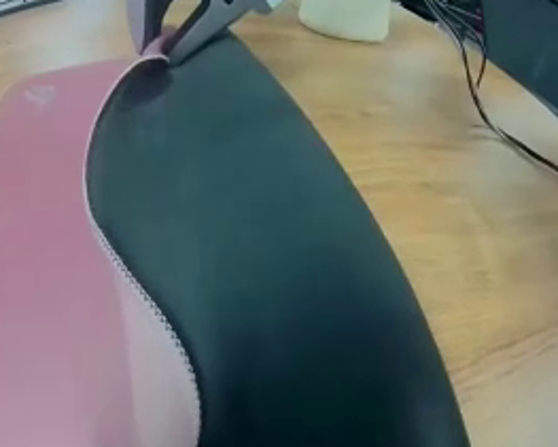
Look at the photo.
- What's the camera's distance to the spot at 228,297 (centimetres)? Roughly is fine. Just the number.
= 14
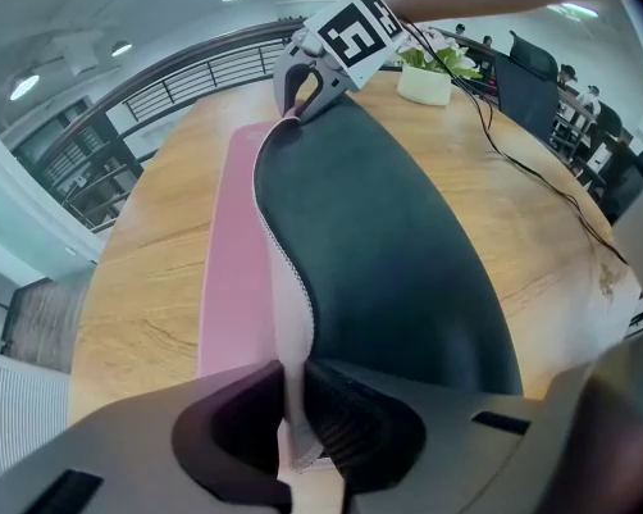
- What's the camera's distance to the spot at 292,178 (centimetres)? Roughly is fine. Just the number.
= 17
